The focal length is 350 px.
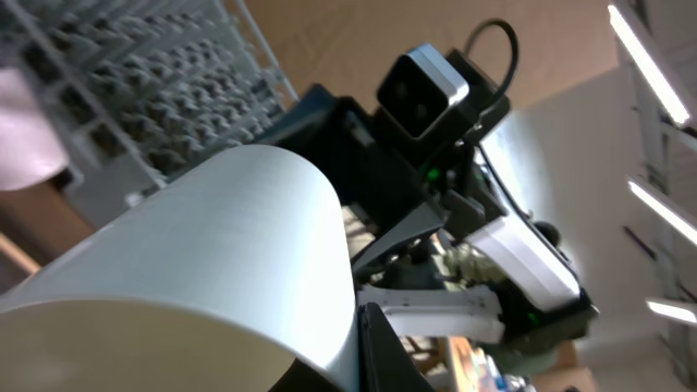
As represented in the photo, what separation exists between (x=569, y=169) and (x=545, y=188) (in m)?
0.300

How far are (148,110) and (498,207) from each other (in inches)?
18.58

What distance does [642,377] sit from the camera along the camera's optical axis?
4.351m

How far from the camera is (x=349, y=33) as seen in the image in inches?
32.24

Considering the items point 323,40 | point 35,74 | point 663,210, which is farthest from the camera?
point 663,210

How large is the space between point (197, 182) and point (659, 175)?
450.4cm

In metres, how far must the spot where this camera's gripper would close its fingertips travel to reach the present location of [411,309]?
0.401

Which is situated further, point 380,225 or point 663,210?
point 663,210

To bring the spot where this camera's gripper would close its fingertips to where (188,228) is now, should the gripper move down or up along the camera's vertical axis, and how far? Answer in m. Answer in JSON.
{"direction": "up", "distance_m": 0.028}

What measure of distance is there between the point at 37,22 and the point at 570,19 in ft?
3.093

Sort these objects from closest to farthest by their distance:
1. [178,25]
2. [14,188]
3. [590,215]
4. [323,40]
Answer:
[14,188]
[178,25]
[323,40]
[590,215]

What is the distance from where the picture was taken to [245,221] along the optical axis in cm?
7.1

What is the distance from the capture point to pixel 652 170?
11.381ft

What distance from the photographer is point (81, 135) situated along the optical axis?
1.073 feet

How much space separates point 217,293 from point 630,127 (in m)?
4.383

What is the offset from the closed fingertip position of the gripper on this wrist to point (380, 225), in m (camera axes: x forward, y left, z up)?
(0.150, -0.021, 0.013)

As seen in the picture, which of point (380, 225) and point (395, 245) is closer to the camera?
point (395, 245)

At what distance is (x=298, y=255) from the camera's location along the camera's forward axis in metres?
0.071

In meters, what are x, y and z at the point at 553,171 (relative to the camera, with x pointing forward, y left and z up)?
(3.672, -2.111, 0.262)

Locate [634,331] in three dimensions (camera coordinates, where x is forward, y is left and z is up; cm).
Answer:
(454.6, -367.3, -175.4)

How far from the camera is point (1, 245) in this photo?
29.3 cm

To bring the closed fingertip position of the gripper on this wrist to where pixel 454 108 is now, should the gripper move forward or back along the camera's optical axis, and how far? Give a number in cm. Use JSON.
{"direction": "forward", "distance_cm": 10.8}

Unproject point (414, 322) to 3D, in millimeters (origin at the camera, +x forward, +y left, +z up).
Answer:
(470, -84, -168)

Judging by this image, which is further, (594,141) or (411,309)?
(594,141)

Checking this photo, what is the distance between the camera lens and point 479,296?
1.576ft

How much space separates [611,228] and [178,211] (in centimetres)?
486.2

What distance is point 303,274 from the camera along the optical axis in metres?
0.067
